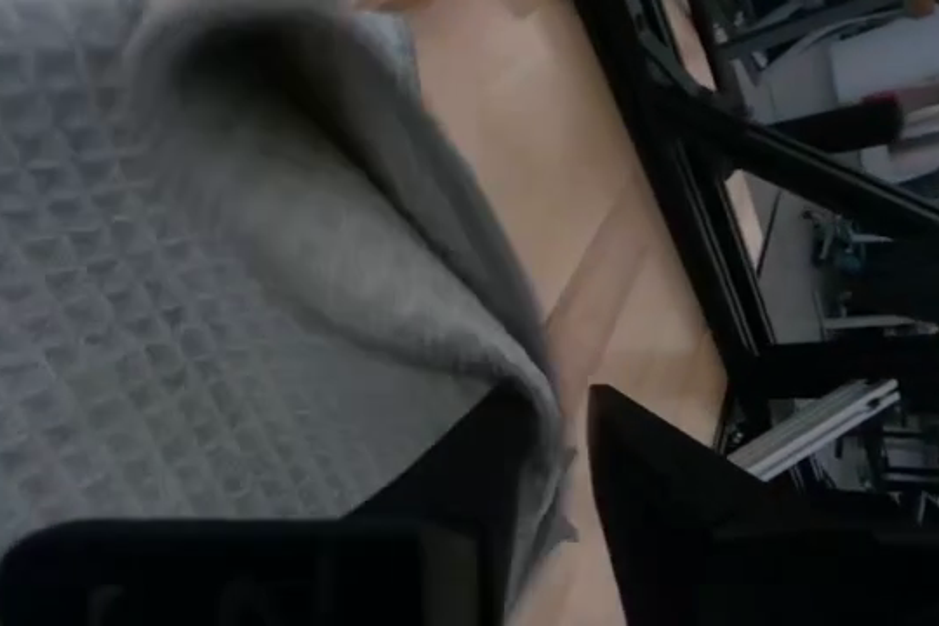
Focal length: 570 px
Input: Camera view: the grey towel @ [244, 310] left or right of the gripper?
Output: Left
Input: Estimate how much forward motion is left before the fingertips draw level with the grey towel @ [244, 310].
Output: 0.035m
